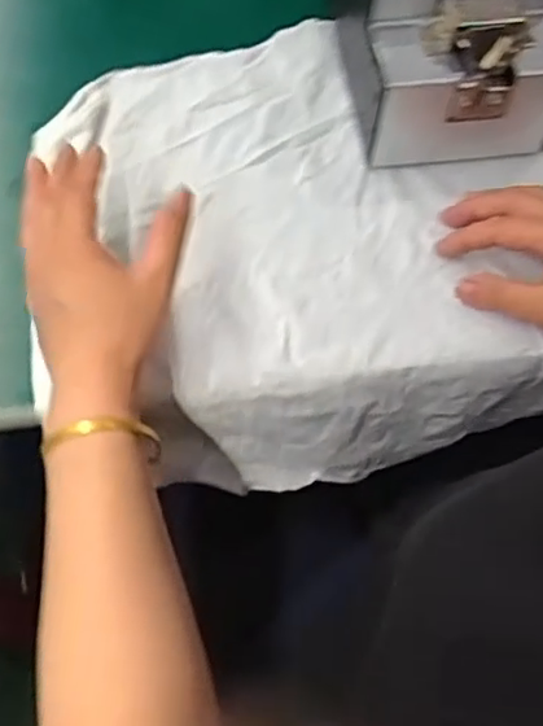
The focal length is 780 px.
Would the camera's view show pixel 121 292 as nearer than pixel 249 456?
Yes

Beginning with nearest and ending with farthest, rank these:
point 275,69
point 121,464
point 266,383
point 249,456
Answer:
point 121,464 < point 266,383 < point 249,456 < point 275,69

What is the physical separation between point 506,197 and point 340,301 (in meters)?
0.130

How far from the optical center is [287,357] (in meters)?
0.486

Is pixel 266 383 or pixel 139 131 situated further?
pixel 139 131

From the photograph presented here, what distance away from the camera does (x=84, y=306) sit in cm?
41.0

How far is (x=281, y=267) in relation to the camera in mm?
512

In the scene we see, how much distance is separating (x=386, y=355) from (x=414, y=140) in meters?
0.156

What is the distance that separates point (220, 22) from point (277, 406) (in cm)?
56.0

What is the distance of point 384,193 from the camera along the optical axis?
0.546 metres

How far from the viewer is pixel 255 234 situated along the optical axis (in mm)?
520

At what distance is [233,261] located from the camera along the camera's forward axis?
0.512 metres

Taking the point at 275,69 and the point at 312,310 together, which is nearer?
the point at 312,310

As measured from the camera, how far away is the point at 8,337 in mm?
492

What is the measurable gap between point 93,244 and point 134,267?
0.083 ft

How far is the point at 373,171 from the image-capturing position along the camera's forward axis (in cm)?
55.0

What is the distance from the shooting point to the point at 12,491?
0.928m

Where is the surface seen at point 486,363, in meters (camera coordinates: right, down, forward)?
(0.133, 0.000, 0.496)

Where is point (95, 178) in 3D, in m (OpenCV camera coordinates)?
(-0.103, -0.108, 0.445)

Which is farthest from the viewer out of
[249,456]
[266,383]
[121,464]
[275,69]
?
[275,69]

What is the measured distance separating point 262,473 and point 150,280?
180mm

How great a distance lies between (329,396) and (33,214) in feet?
0.688

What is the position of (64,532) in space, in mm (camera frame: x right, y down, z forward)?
(-101, 83, 379)
